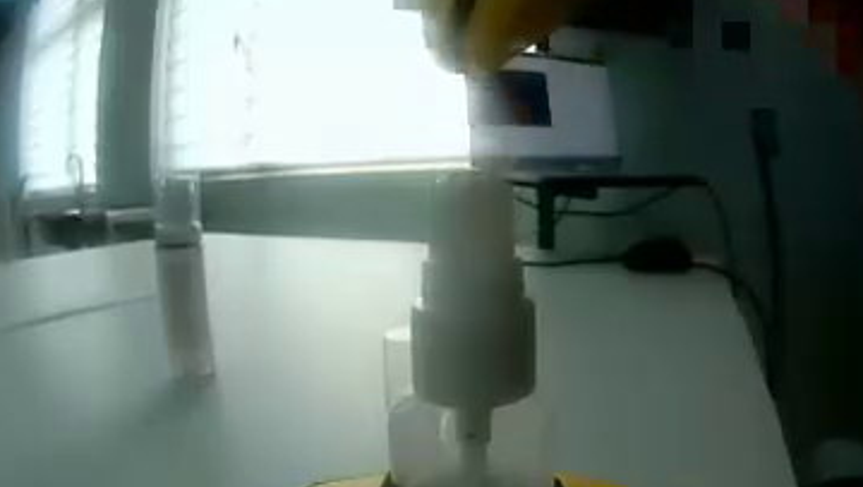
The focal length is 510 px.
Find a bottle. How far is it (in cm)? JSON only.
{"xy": [466, 416], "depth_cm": 8.5}
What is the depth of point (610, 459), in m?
0.203
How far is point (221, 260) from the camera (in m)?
0.764
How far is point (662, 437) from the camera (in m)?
0.217
